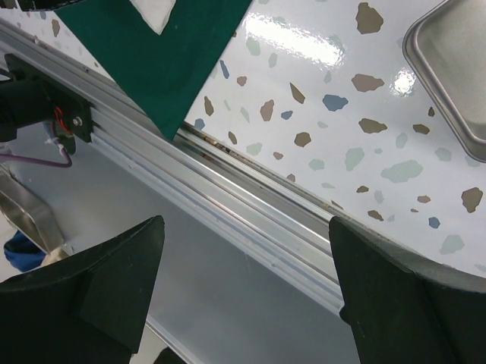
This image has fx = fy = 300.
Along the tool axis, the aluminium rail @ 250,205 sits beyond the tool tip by 4.4 in.
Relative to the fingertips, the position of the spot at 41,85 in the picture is higher.
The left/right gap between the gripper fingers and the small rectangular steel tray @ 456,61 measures 4.7 in to the right.
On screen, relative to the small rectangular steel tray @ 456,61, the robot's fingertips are lower.
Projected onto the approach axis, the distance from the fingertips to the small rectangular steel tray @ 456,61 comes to 3.3 in.
